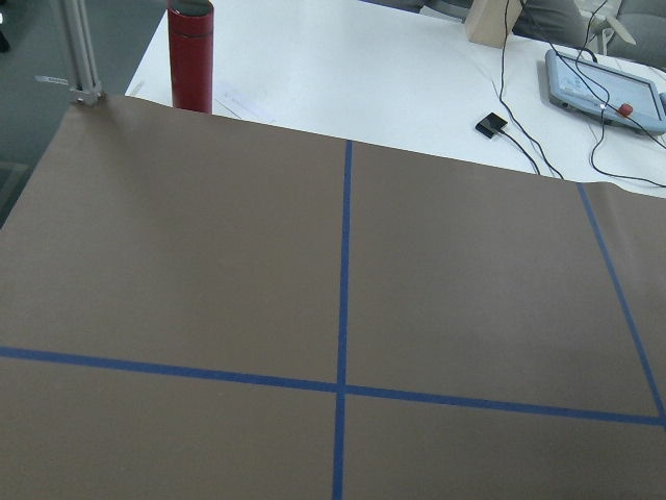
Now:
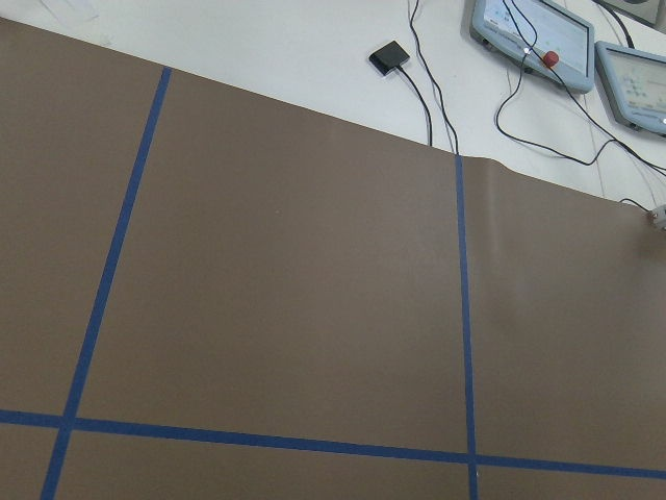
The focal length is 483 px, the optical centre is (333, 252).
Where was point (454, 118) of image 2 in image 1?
[555, 164]
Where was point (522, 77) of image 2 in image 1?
[604, 128]
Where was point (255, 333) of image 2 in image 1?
[459, 322]
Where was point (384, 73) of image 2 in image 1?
[490, 137]
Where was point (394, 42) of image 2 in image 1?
[492, 113]
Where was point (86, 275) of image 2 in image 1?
[329, 283]
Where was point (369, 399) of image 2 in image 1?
[564, 372]
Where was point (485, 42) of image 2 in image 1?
[564, 105]
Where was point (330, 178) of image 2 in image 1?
[484, 206]
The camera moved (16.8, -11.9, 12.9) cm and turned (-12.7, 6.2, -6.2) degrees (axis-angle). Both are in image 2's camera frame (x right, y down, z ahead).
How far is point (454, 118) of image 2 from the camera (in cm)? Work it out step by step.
In image 1: (555, 164)
Lens distortion: small
Without the rotation = (555, 164) rotated by (12.7, -6.2, 6.2) degrees = (520, 77)
Shift in x = 520 - 454 = 66 px
Pixels from centre = 520 - 333 = 187 px
Depth = (focal length · move right - pixels from centre · move ahead) / shift = (483 · 16.8 - 187 · 12.9) / 66 = (8114.4 - 2412.3) / 66 = 5702.1 / 66 = 86.4 cm
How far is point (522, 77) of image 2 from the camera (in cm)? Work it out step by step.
In image 1: (604, 128)
Lens distortion: small
Without the rotation = (604, 128) rotated by (12.7, -6.2, 6.2) degrees = (574, 45)
Shift in x = 574 - 522 = 52 px
Pixels from centre = 574 - 333 = 241 px
Depth = (focal length · move right - pixels from centre · move ahead) / shift = (483 · 16.8 - 241 · 12.9) / 52 = (8114.4 - 3108.9) / 52 = 5005.5 / 52 = 96.3 cm
